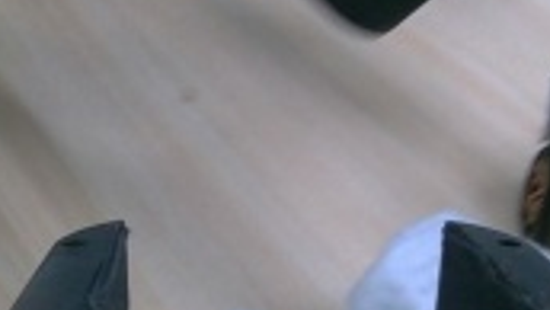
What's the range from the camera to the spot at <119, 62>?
The spot at <119, 62> sits about 222mm away.
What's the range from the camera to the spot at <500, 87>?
The spot at <500, 87> sits about 217mm away.
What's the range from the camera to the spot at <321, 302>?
The spot at <321, 302> sits about 165mm away.
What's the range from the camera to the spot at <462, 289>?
The spot at <462, 289> sits about 89mm away.
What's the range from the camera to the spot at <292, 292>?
The spot at <292, 292> sits about 166mm away.
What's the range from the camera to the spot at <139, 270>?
The spot at <139, 270> sits about 169mm away.
